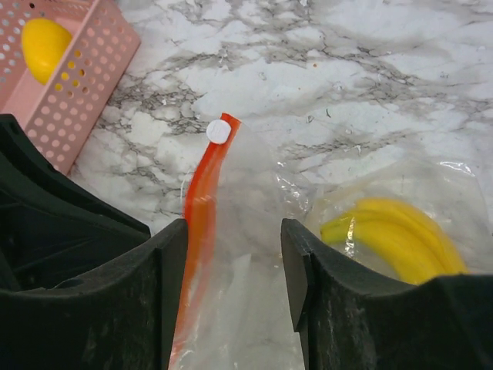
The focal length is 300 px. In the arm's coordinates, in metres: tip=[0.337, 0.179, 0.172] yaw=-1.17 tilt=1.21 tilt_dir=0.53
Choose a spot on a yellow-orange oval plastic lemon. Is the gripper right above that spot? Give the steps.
Yellow-orange oval plastic lemon: at (47, 40)
Spot straight below the gripper: (289, 252)
Error right in the image ≈ -0.292 m
Error up in the image ≈ 0.277 m
Image right, in the arm's axes = (cos(yaw), sin(yaw)) = (cos(-1.17), sin(-1.17)) = (0.390, -0.921)
Image up, in the arm's axes = (-sin(yaw), cos(yaw)) = (0.921, 0.390)
Move = error right * image right + error up * image up = -0.292 * (0.390, -0.921) + 0.277 * (0.921, 0.390) = (0.141, 0.377) m
Goal = tip + move = (0.337, 0.179) + (0.141, 0.377) = (0.478, 0.556) m
Length of the move = sqrt(0.141^2 + 0.377^2) = 0.403 m
Lined up (within 0.02 m)? 0.403 >= 0.02, so no
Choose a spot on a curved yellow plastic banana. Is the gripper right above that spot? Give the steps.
Curved yellow plastic banana: at (401, 212)
Spot straight below the gripper: (289, 252)
Error right in the image ≈ 0.099 m
Error up in the image ≈ 0.026 m
Image right, in the arm's axes = (cos(yaw), sin(yaw)) = (cos(-1.17), sin(-1.17)) = (0.390, -0.921)
Image up, in the arm's axes = (-sin(yaw), cos(yaw)) = (0.921, 0.390)
Move = error right * image right + error up * image up = 0.099 * (0.390, -0.921) + 0.026 * (0.921, 0.390) = (0.063, -0.081) m
Goal = tip + move = (0.337, 0.179) + (0.063, -0.081) = (0.400, 0.098) m
Length of the move = sqrt(0.063^2 + (-0.081)^2) = 0.103 m
Lined up (within 0.02 m)? 0.103 >= 0.02, so no
